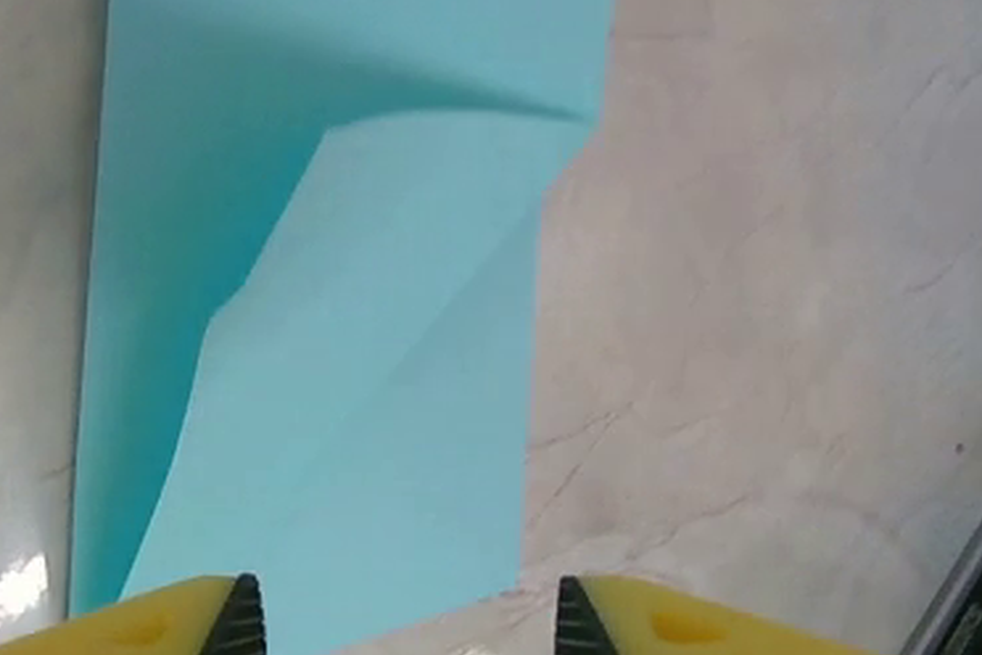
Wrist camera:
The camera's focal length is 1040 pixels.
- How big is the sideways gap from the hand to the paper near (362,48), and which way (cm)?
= left by 0.6
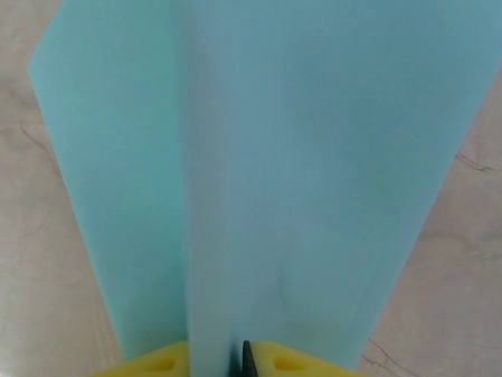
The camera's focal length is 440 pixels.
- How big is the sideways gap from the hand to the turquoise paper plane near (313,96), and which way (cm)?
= right by 2.0
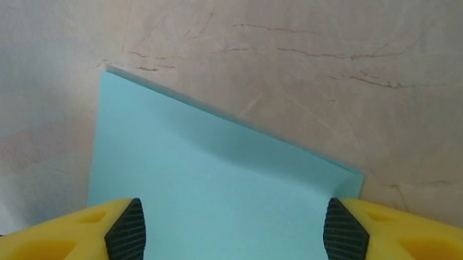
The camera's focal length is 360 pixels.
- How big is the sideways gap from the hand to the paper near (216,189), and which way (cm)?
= left by 0.6
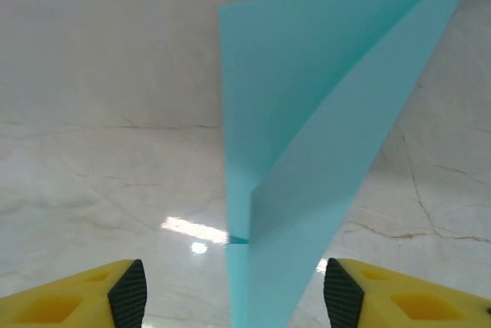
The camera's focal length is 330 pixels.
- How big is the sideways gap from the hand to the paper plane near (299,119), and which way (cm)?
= right by 2.7
